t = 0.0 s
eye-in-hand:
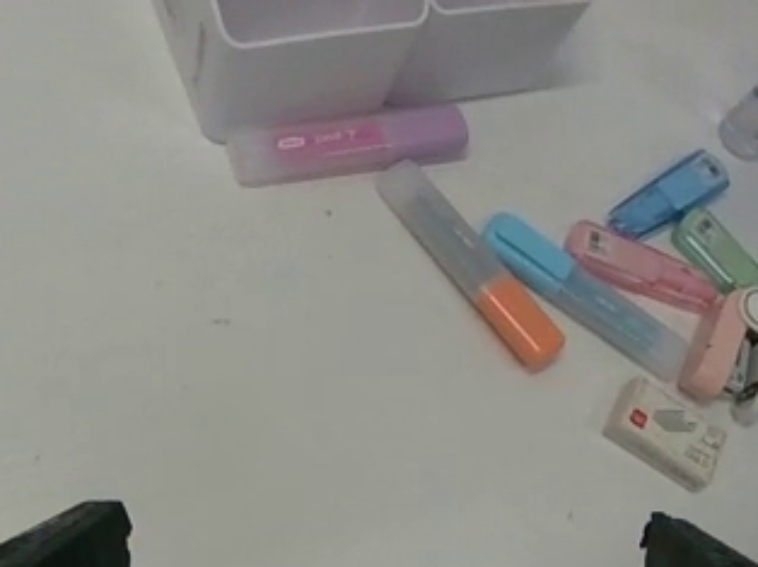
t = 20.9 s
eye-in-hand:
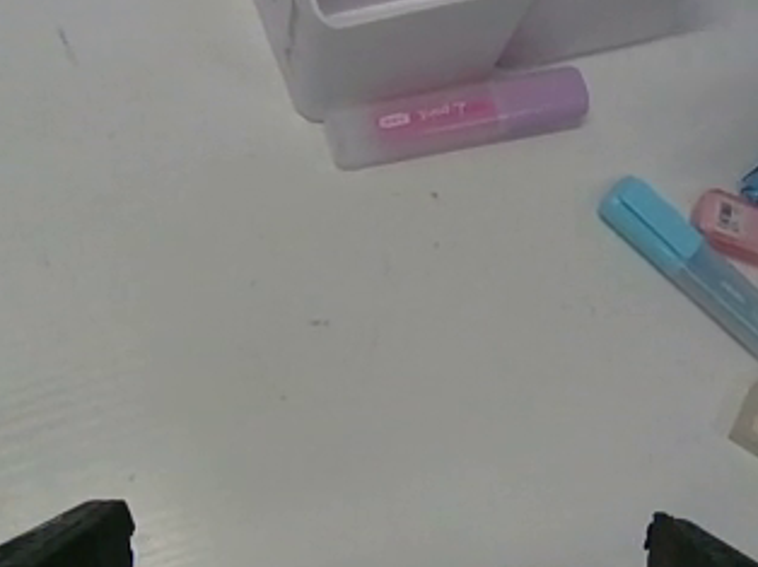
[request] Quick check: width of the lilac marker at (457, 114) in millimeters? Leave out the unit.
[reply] 25
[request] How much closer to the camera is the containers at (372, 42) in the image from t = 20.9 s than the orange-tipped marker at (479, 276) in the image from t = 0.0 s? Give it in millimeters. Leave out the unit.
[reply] 89
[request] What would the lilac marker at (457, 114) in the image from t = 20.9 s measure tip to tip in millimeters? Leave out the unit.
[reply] 116
